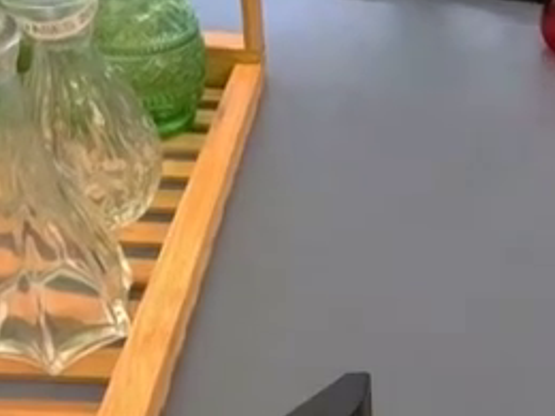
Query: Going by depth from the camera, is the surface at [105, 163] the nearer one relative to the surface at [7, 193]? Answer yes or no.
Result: no
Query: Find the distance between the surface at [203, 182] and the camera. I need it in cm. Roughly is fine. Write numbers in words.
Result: thirty-seven centimetres
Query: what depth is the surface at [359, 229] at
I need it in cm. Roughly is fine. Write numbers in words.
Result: thirty-six centimetres
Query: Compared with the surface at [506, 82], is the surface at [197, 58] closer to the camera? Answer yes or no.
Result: yes
